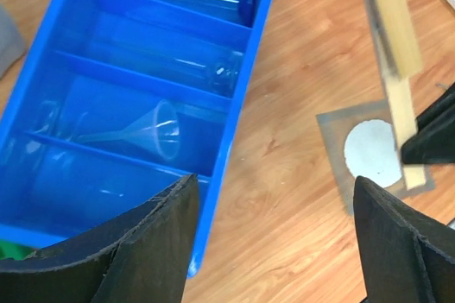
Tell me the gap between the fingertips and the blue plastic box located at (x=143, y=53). 342 millimetres
